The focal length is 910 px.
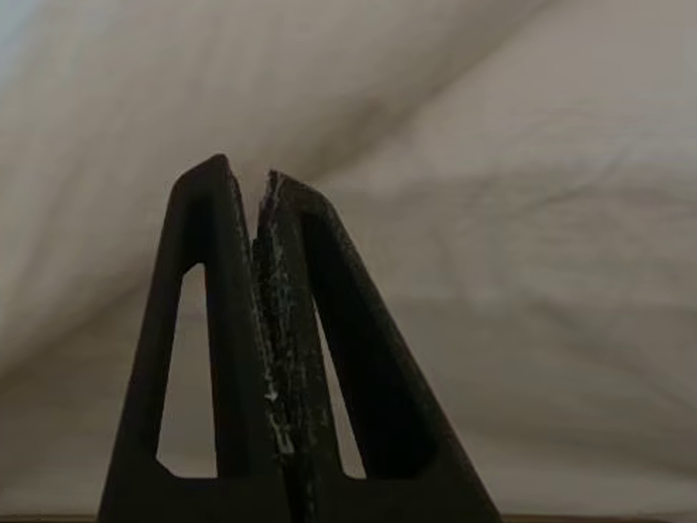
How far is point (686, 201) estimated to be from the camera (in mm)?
424

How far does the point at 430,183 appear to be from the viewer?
405mm

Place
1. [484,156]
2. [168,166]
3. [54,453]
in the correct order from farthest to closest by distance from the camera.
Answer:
1. [54,453]
2. [484,156]
3. [168,166]

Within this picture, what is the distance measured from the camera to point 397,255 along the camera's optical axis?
417mm

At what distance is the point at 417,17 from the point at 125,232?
143 mm

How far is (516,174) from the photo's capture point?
41.2 centimetres

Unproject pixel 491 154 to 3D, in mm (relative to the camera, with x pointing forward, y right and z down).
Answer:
(409, 59, -46)

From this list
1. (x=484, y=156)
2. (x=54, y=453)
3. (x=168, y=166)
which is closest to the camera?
(x=168, y=166)

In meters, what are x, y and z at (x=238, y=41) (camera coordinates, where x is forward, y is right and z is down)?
(0.338, -0.042, -0.081)

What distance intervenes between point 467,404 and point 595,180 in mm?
128

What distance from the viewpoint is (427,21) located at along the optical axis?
373 millimetres

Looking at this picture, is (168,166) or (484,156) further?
(484,156)

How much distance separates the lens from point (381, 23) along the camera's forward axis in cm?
36.1

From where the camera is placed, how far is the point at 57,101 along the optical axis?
0.316m

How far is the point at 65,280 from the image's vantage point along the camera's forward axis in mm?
330

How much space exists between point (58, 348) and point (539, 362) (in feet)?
0.746

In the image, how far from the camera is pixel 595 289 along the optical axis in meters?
0.436

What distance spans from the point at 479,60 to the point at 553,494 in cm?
24.4

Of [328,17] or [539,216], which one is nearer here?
[328,17]

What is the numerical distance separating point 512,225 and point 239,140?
5.42 inches

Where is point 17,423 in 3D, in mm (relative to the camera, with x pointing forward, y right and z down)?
(451, -169, 84)

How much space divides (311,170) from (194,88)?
0.067 m

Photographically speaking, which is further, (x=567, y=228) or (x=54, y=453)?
(x=54, y=453)
